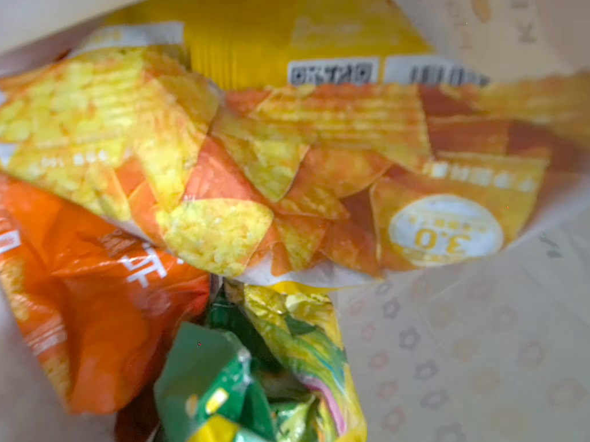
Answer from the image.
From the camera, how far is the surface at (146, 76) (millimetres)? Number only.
100
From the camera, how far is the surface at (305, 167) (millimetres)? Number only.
111
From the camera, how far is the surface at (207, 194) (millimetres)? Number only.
107
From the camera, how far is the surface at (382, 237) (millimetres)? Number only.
111
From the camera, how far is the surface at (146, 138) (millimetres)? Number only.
100
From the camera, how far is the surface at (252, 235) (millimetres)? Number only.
113
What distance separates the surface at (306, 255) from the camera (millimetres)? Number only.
117
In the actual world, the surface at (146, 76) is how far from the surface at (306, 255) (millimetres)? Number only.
64
